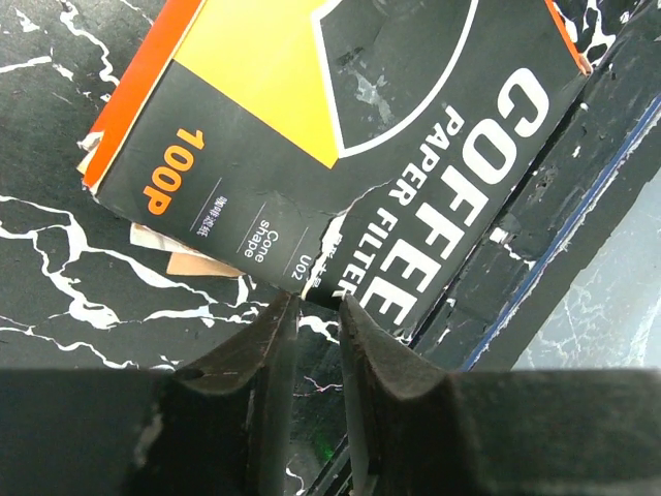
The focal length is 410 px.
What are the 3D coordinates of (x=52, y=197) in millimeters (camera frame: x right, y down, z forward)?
(-100, -20, 148)

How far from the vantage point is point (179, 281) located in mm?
183

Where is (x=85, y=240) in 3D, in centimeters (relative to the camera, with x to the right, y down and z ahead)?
(-9.4, -0.4, 15.9)

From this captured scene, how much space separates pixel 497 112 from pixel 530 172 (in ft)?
0.434

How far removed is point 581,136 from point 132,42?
0.265 m

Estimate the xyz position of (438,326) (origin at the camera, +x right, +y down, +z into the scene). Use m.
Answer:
(0.080, 0.052, 0.281)

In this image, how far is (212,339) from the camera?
0.669ft

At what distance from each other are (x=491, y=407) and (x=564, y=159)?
28.3 centimetres

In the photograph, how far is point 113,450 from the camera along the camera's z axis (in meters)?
0.029

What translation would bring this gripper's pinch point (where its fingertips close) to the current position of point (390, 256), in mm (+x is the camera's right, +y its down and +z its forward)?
(27, -17, 3)

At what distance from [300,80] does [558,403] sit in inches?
3.94

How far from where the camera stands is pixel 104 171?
0.333 ft

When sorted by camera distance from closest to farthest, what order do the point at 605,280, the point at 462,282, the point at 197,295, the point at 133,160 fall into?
the point at 133,160 → the point at 197,295 → the point at 462,282 → the point at 605,280

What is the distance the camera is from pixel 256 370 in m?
0.078

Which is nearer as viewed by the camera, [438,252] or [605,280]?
[438,252]

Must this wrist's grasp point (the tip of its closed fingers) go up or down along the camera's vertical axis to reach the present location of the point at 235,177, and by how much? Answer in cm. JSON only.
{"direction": "up", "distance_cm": 4.0}

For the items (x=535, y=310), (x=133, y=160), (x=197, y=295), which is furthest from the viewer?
(x=535, y=310)

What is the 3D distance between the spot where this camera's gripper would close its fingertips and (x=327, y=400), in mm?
136

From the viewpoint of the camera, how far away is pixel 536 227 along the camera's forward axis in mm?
281

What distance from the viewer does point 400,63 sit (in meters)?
0.119

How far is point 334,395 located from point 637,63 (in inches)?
11.28

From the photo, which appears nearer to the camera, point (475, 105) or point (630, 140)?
point (475, 105)

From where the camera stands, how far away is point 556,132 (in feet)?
0.820

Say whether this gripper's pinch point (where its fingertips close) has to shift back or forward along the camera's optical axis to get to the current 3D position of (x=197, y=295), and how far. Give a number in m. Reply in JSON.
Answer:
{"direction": "forward", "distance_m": 0.041}

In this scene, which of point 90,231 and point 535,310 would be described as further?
point 535,310

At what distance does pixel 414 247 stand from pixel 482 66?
0.066 meters

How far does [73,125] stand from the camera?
14.2 cm
